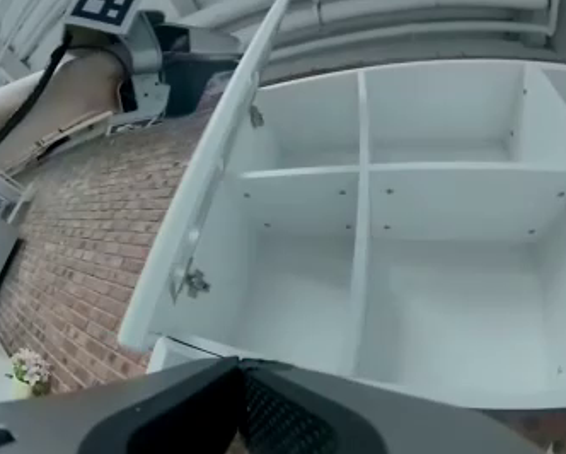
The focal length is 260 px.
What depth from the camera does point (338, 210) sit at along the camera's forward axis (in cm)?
53.6

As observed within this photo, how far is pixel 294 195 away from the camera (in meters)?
0.519

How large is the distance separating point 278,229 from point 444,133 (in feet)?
1.752

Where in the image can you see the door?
[220, 166]

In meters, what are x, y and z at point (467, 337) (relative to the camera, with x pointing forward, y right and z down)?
(0.451, 0.376, 0.213)

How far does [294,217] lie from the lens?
1.941 ft

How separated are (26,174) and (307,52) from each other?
3801 millimetres

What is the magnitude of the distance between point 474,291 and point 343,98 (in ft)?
1.790

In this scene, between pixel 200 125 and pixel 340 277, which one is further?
pixel 200 125

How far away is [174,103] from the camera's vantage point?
268 mm

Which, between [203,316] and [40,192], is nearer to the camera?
[203,316]

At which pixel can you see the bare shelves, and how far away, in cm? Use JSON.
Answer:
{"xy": [457, 241], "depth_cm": 54.5}

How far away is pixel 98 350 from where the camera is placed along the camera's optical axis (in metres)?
0.754

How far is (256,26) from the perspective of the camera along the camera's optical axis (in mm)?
1020

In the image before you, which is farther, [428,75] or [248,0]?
[248,0]

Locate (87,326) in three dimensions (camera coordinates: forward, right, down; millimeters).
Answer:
(825, -785, 415)

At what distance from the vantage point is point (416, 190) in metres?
0.435

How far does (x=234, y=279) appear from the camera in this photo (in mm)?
565

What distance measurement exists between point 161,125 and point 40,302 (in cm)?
129.8
